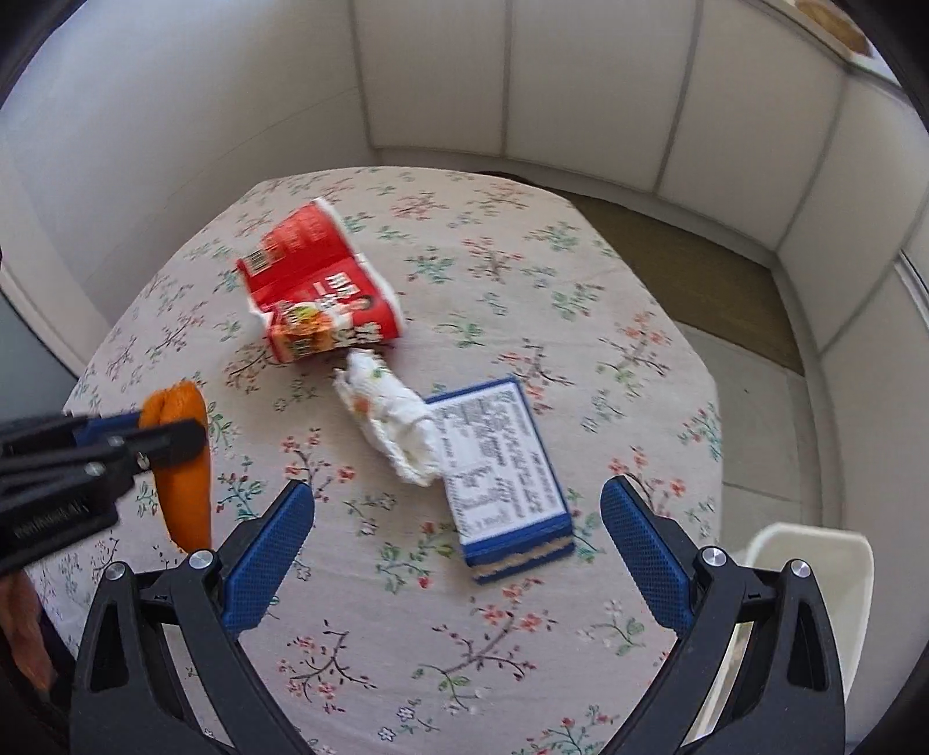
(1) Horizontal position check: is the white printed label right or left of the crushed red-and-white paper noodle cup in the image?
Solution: right
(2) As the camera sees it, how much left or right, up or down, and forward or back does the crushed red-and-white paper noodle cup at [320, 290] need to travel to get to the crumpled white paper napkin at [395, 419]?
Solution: right: 6.5 cm; down: 8.4 cm; back: 5.3 cm
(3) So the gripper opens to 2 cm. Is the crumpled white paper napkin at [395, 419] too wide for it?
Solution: yes
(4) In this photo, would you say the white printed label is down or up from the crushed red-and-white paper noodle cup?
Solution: down
